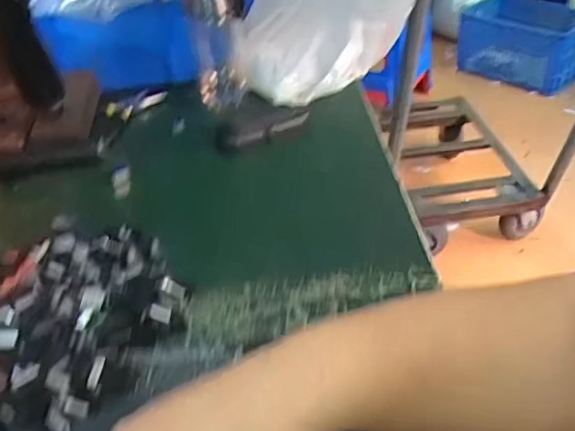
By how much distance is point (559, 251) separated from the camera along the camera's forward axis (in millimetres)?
1722

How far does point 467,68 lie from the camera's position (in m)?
2.48

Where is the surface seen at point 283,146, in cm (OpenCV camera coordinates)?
(-0.4, -8.3, 66.0)

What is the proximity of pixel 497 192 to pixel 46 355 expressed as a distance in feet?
4.10

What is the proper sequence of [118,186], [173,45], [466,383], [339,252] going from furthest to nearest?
[339,252] → [173,45] → [118,186] → [466,383]

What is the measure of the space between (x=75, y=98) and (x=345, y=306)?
410mm

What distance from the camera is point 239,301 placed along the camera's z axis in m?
0.45

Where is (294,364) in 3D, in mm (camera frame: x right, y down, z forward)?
(4, 73, 275)

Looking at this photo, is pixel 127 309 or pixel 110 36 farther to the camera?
pixel 110 36

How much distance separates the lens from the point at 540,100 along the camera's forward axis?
220.5cm

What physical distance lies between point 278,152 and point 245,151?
0.04 meters

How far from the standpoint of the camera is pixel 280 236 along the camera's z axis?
2.596ft

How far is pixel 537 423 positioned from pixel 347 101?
1.662 ft

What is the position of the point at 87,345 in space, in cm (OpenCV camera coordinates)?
(-14.0, 9.1, 40.8)

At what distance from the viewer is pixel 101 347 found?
0.41m

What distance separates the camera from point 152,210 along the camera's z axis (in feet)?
2.52

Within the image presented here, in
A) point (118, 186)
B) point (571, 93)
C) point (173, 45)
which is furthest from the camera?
point (571, 93)

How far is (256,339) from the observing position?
41.5 centimetres

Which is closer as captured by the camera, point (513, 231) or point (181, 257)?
point (181, 257)

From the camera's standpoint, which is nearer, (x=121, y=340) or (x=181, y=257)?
(x=121, y=340)

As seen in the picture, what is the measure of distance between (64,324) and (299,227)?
404mm

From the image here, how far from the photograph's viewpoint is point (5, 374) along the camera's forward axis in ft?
1.29

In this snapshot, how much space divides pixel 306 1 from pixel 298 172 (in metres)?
0.23
